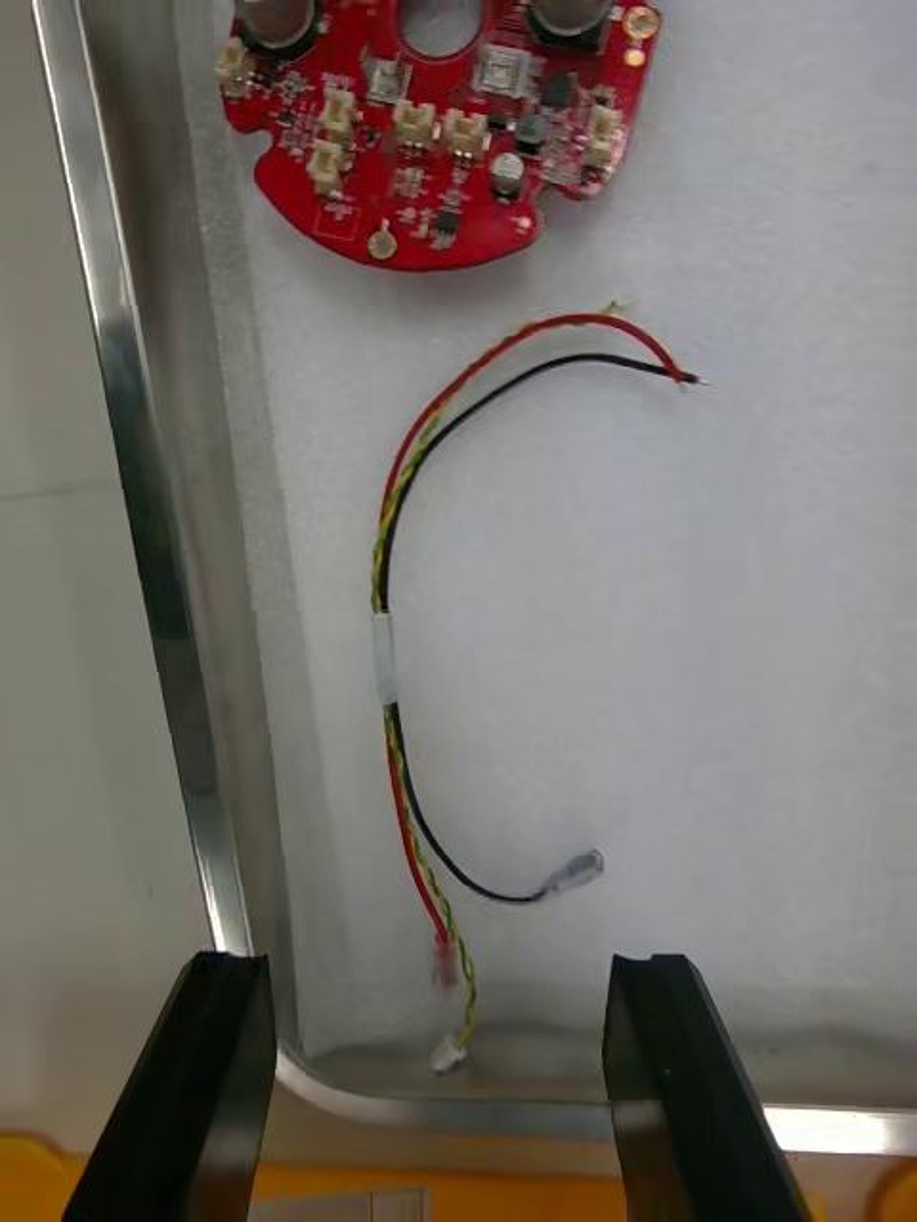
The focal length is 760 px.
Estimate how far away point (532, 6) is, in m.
0.152
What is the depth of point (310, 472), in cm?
19.3
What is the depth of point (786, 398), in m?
0.171
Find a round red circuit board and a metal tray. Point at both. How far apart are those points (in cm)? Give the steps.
Round red circuit board: at (432, 136), depth ≈ 15.9 cm
Metal tray: at (151, 573), depth ≈ 17.8 cm
Gap in the image plane ≈ 11.4 cm
Depth gap = 17.8 − 15.9 = 1.9 cm
Distance = √(gap in the image plane² + depth gap²) = √(11.4² + 1.9²) = 11.6 cm
